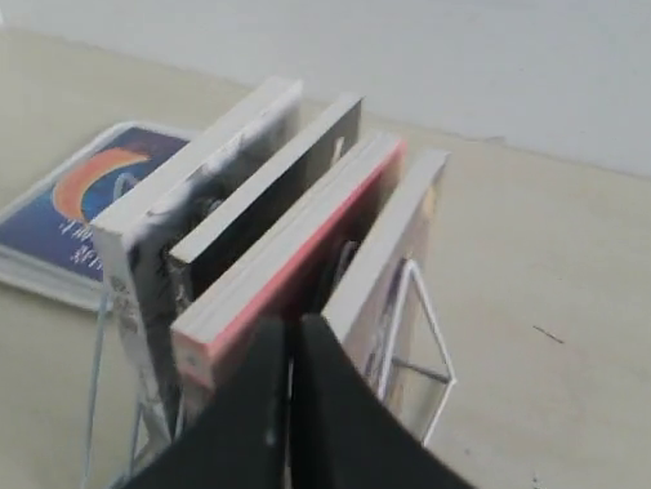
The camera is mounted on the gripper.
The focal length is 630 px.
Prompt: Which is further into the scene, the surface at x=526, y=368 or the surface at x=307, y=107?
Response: the surface at x=307, y=107

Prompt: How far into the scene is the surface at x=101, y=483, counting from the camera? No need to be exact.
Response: 0.40 m

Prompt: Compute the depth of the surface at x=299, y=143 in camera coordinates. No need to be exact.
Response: 0.29 m

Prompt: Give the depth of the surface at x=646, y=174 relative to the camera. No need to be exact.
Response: 0.62 m

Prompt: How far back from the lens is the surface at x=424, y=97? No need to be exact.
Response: 0.69 m

